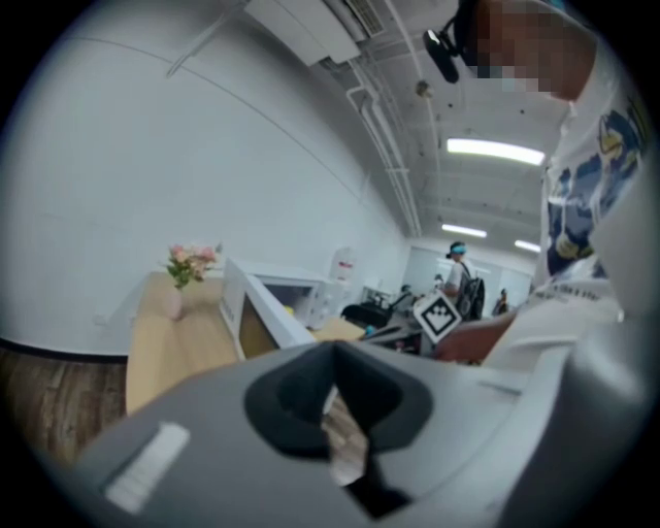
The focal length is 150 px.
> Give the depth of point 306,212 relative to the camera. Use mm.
Roughly 1612 mm.
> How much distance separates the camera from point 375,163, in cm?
Roughly 264.9 cm.
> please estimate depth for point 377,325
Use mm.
Roughly 1349 mm.
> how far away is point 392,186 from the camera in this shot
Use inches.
Roughly 137.6 in.
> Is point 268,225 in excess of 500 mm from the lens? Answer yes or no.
Yes.
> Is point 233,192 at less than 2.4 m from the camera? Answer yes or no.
Yes.
